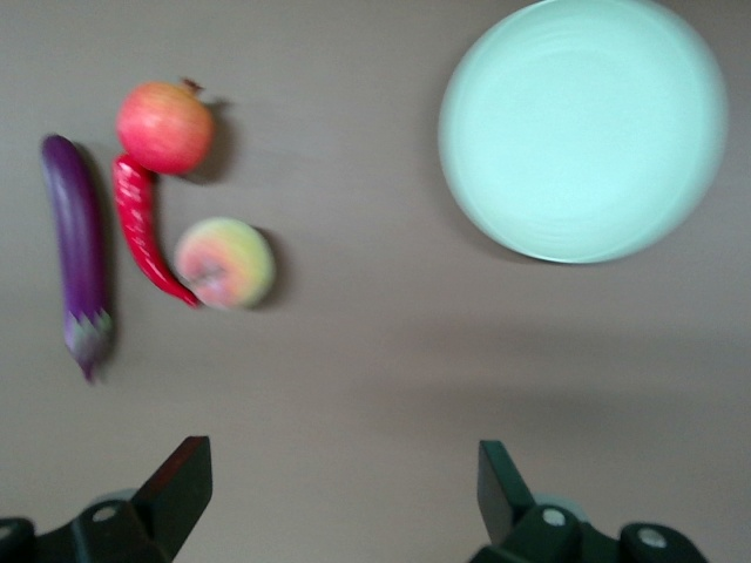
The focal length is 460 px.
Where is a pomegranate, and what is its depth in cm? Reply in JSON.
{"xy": [166, 126], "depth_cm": 38.2}
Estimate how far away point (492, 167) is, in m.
0.419
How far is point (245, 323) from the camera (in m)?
0.464
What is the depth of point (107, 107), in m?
0.455
